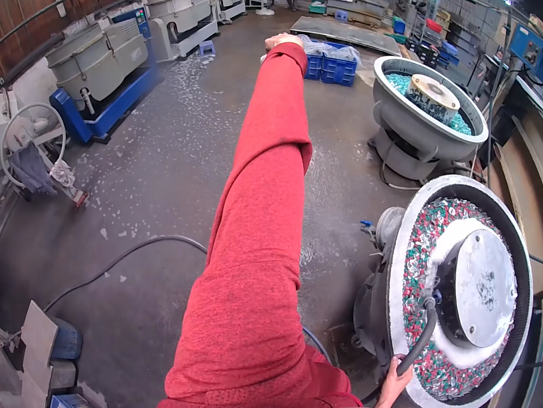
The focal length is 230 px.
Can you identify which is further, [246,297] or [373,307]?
[373,307]

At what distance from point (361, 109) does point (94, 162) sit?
3130 mm

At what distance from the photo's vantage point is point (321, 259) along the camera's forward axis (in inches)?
60.62

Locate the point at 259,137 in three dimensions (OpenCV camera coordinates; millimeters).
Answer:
(-11, -64, 219)

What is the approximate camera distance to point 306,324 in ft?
4.294

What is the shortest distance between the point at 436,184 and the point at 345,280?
930mm

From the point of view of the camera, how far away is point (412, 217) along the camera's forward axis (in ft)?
2.235

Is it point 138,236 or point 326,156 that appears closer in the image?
point 138,236

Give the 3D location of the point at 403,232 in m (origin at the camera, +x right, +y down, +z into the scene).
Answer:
(0.422, 0.091, 0.654)

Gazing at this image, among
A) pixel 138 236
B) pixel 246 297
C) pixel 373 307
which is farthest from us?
pixel 138 236

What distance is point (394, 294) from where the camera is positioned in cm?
56.6

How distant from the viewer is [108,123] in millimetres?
2169

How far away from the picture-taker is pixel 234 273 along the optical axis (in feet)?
0.447

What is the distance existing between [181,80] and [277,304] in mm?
3488

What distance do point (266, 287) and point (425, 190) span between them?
2.780ft

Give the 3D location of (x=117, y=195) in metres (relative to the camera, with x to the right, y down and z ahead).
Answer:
(-1.376, -0.074, 1.758)

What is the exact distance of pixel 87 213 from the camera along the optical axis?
5.313 feet

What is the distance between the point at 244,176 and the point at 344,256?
148.2 centimetres

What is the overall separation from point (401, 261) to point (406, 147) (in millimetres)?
1343

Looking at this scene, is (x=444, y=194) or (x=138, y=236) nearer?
(x=444, y=194)

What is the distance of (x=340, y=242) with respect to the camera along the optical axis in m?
1.576

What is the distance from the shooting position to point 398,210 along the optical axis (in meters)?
1.005

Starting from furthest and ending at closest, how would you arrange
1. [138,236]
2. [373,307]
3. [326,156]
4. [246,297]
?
[326,156], [138,236], [373,307], [246,297]
